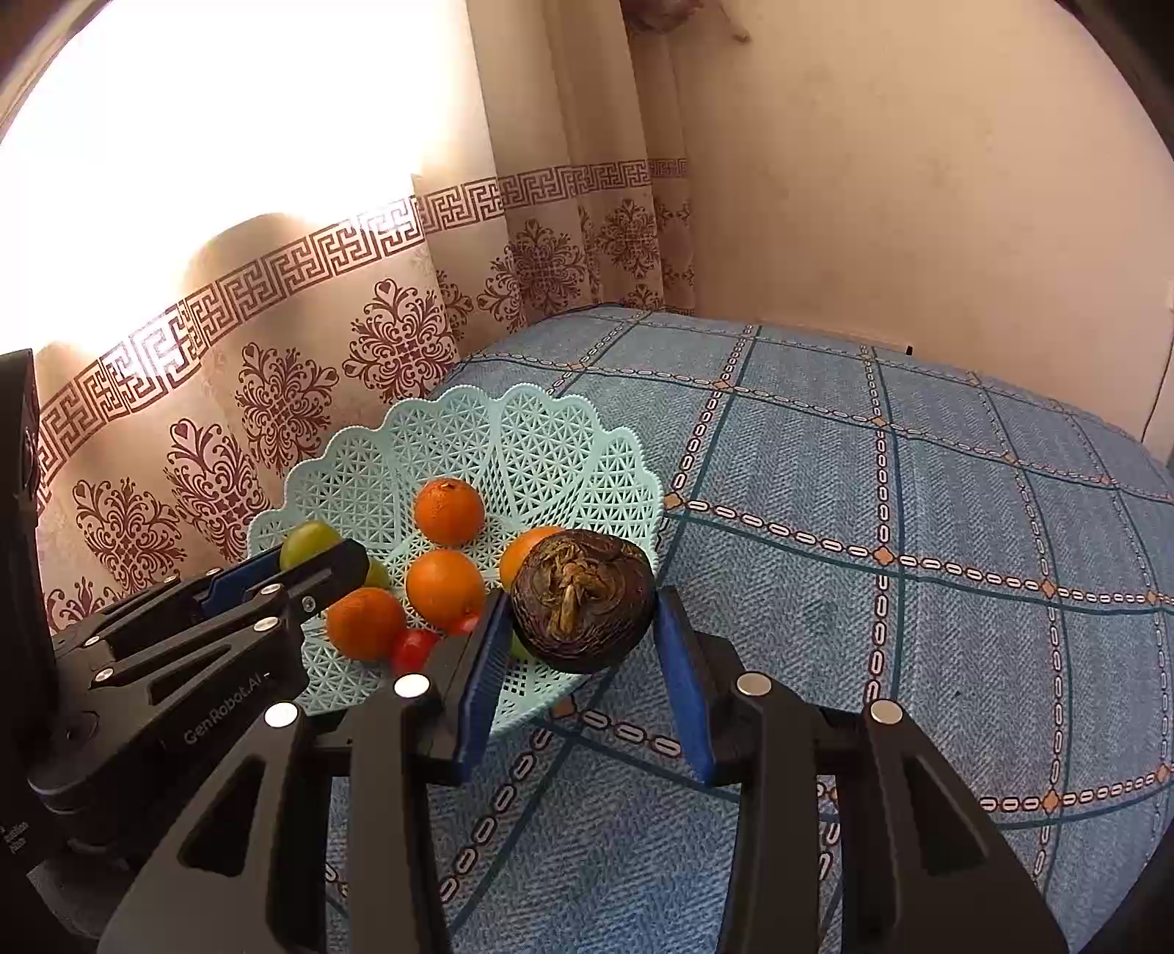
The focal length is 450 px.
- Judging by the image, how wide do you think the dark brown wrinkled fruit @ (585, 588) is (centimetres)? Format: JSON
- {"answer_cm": 3.7}
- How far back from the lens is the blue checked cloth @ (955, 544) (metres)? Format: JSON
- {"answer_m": 0.198}
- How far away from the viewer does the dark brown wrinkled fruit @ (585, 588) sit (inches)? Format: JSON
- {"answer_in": 4.3}
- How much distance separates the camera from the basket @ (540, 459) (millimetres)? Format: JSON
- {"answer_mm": 266}
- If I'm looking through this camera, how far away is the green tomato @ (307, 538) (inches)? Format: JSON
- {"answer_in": 6.0}
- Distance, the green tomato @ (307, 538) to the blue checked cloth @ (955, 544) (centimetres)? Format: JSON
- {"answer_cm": 33.0}
